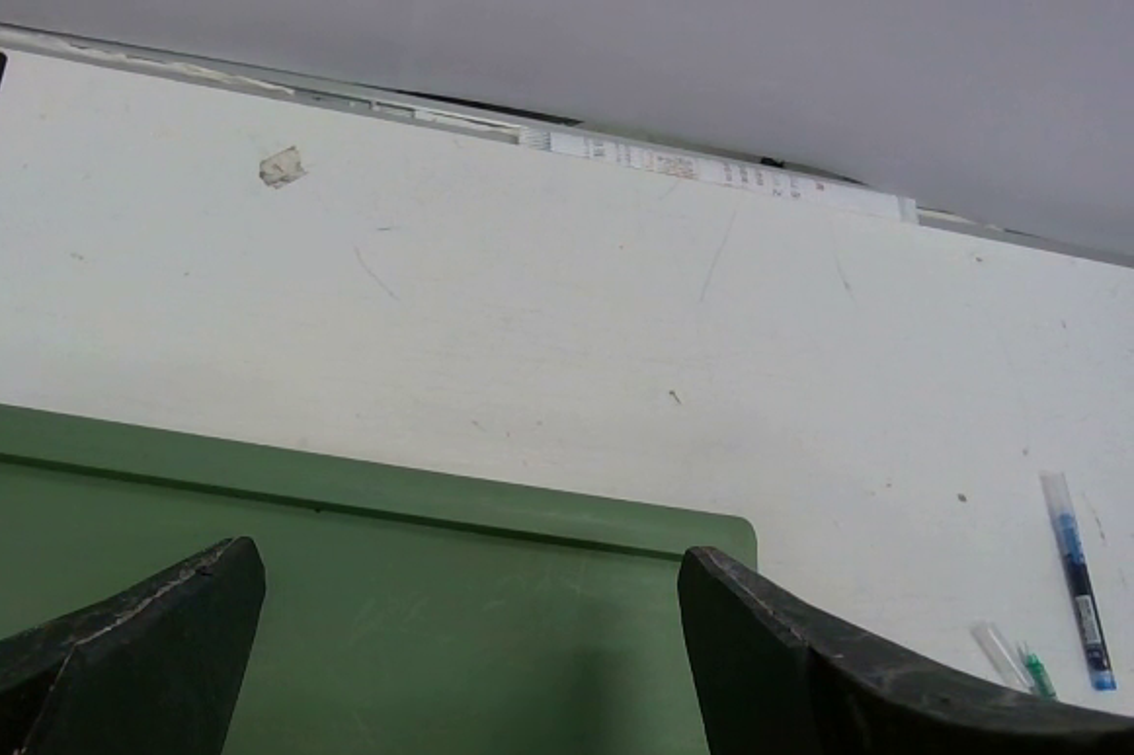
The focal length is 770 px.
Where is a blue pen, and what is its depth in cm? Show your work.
Position in the image: (1053, 482)
Edges: (1052, 472), (1106, 690)
Size in the image = sqrt((1106 - 1052)^2 + (690 - 472)^2) = 225 px
Actual size ≈ 14.3 cm
Distance from the camera = focal length * actual size / size in the image = 770 * 14.3 / 225 = 48.9 cm
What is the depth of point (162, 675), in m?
0.11
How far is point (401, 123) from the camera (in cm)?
48.1
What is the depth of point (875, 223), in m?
0.56
